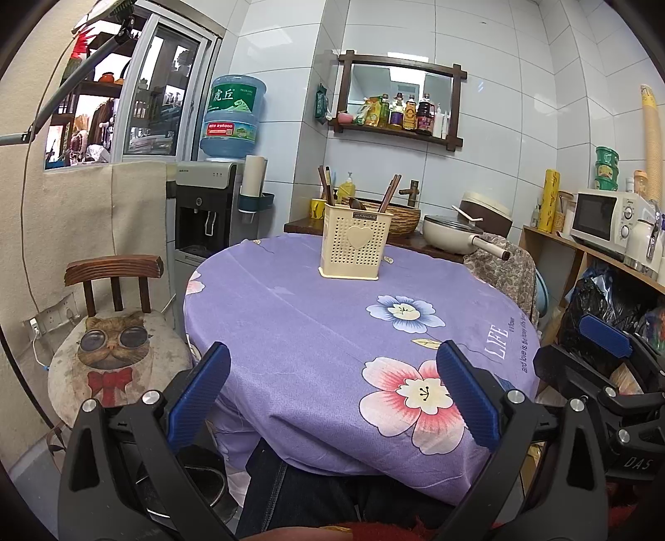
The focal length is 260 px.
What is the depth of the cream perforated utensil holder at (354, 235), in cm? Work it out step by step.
Real size ≈ 13.8 cm
Opposite edges: (323, 240), (384, 246)
Size in pixels = sqrt((384 - 323)^2 + (246 - 240)^2) = 61 px
Depth = focal length * real size / size in pixels = 260 * 13.8 / 61 = 58.8 cm
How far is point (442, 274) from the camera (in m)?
0.672
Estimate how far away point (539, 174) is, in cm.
111.8
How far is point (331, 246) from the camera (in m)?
0.540
